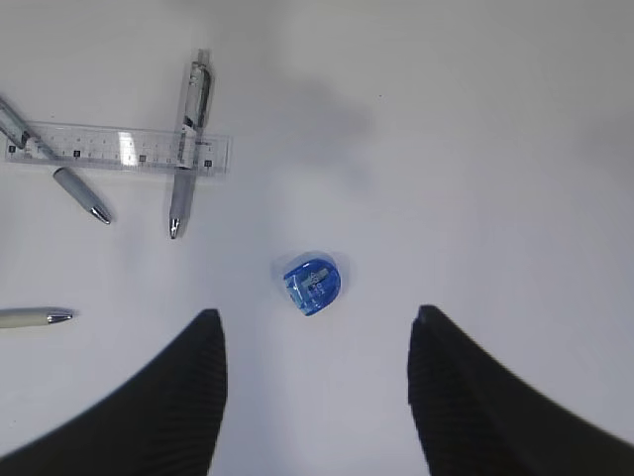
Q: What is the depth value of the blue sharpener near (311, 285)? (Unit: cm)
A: about 36.3 centimetres
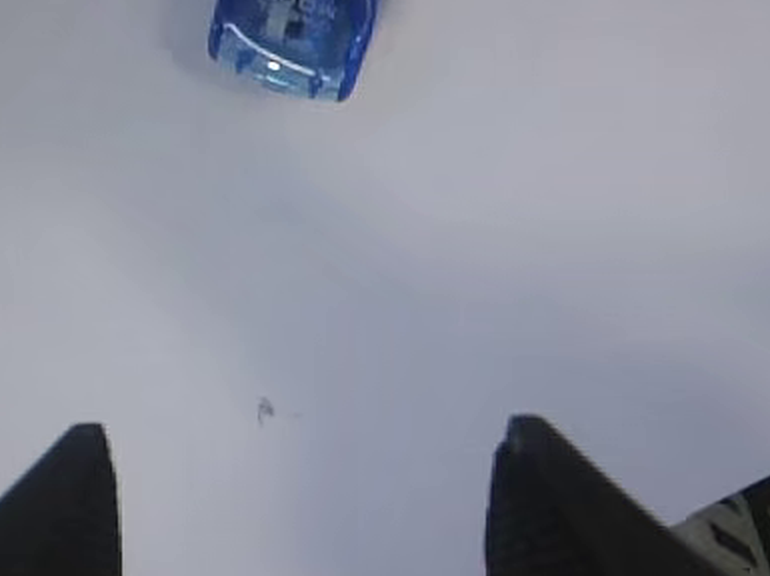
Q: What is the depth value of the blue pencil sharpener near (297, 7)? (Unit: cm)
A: about 22.2 centimetres
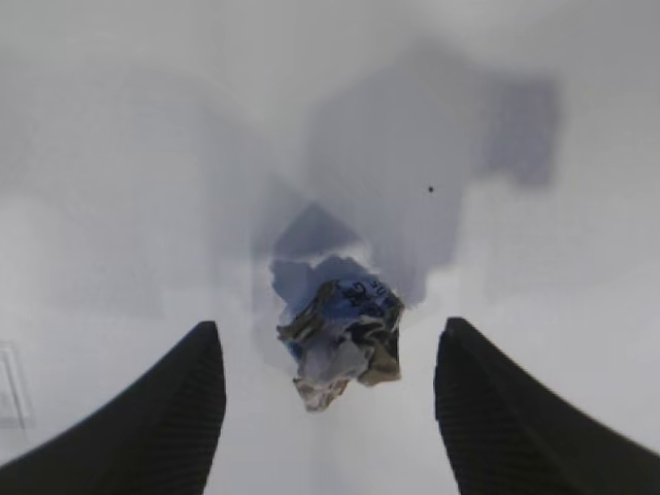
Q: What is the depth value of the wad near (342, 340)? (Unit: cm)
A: about 12.1 centimetres
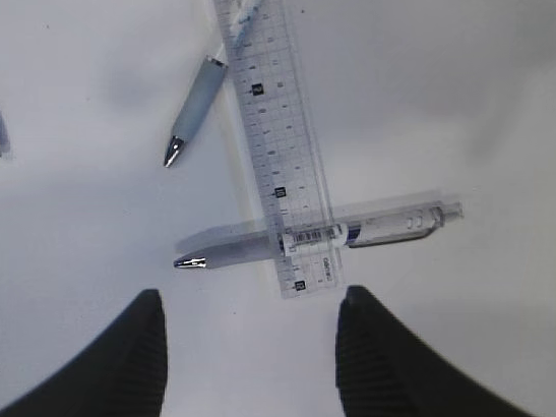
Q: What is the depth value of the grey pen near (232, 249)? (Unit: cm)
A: about 25.1 centimetres
